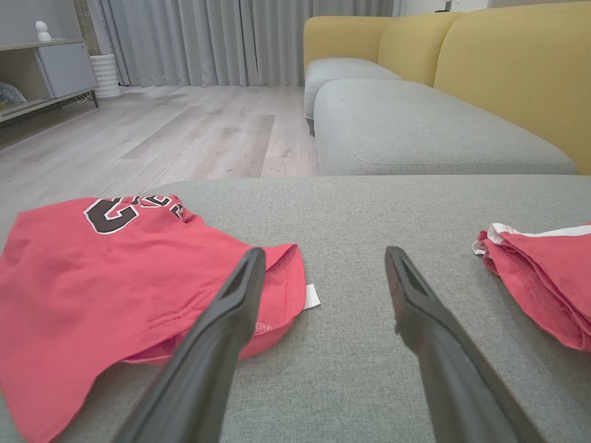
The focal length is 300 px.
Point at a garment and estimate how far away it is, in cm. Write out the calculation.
Pixel: (112, 269)
Edge pixels: (8, 406), (159, 196)
Span in pixels = sqrt((159 - 8)^2 + (406 - 196)^2) = 259 px
Real span: about 20.9 cm
Depth = focal length * real span / span in pixels = 300 * 20.9 / 259 = 24.2 cm
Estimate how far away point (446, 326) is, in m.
0.072
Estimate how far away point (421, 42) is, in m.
1.673
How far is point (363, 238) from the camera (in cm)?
32.2
